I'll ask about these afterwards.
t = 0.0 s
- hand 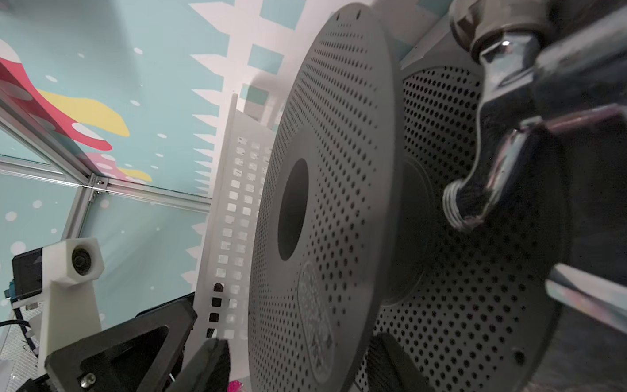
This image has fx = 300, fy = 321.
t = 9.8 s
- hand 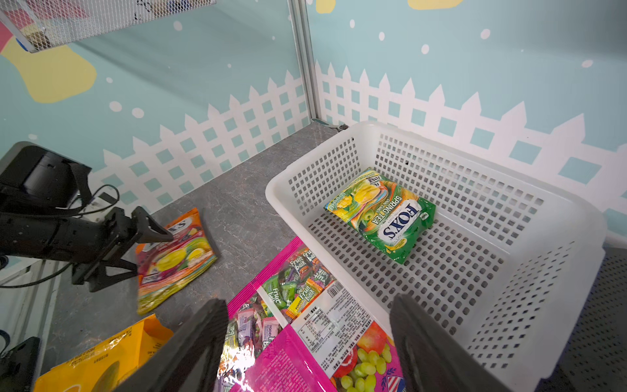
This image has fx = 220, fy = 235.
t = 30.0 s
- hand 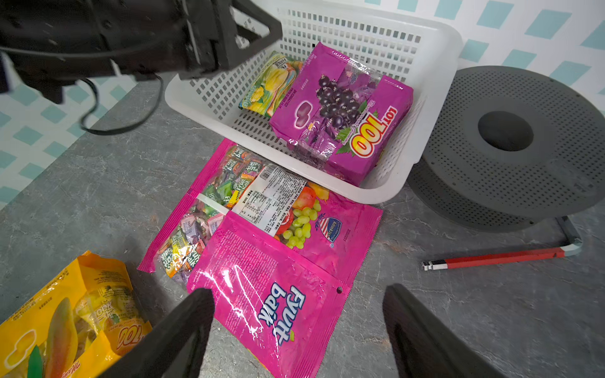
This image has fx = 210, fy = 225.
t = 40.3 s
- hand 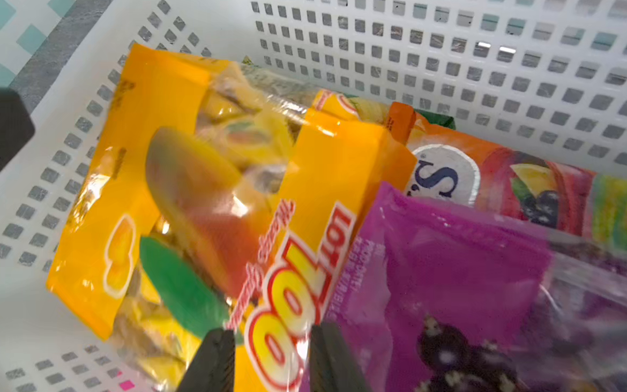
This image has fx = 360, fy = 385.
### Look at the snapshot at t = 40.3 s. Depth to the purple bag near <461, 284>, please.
The distance from the camera to the purple bag near <461, 284> is 127 millimetres.

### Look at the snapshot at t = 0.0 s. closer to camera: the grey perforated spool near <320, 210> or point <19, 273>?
Of the grey perforated spool near <320, 210> and point <19, 273>, the shallower in depth is the grey perforated spool near <320, 210>.

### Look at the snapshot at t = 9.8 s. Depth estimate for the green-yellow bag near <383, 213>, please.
From where the picture was taken, the green-yellow bag near <383, 213> is about 388 millimetres away.

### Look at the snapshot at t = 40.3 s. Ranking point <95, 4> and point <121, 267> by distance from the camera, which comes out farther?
For point <95, 4> versus point <121, 267>, the deeper object is point <95, 4>.

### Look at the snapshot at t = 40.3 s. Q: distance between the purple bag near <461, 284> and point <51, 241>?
The 3D distance between the purple bag near <461, 284> and point <51, 241> comes to 212 millimetres.

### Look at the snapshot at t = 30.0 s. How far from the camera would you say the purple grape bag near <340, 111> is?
The purple grape bag near <340, 111> appears at a camera distance of 284 millimetres.

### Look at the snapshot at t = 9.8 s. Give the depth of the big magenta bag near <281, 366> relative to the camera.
The image puts the big magenta bag near <281, 366> at a depth of 244 millimetres.

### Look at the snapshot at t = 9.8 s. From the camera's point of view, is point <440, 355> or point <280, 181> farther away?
Given point <280, 181> and point <440, 355>, the farther one from the lens is point <280, 181>.

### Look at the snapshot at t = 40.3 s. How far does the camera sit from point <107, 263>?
From where the picture was taken, point <107, 263> is about 172 millimetres away.

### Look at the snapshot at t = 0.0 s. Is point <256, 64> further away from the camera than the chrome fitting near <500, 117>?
yes

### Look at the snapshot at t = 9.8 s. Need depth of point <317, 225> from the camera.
The camera is separated from point <317, 225> by 426 millimetres.

